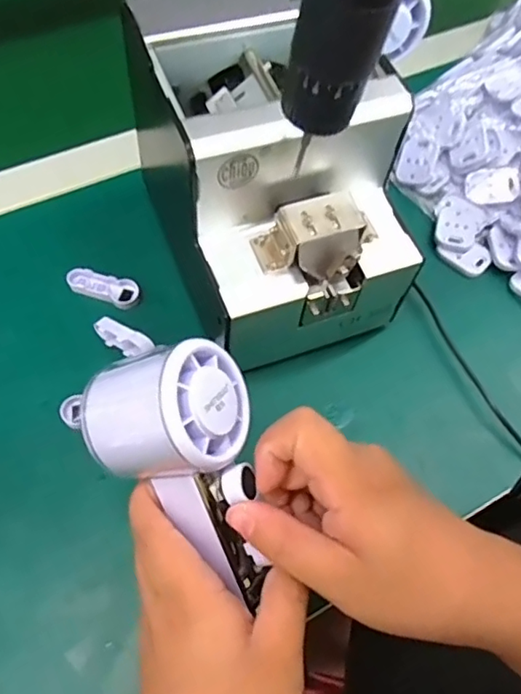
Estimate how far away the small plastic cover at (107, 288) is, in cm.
40.0
